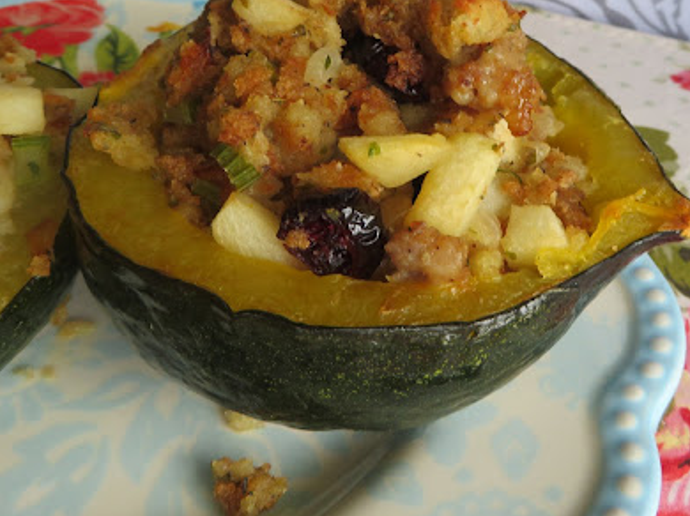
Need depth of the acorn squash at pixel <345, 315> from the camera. 7.9 in
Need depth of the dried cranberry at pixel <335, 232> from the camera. 8.1 in
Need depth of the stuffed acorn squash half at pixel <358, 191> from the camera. 8.2 in
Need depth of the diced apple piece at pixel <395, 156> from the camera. 8.1 in
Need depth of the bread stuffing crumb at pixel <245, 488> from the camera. 8.8 in
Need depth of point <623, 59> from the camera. 16.3 in
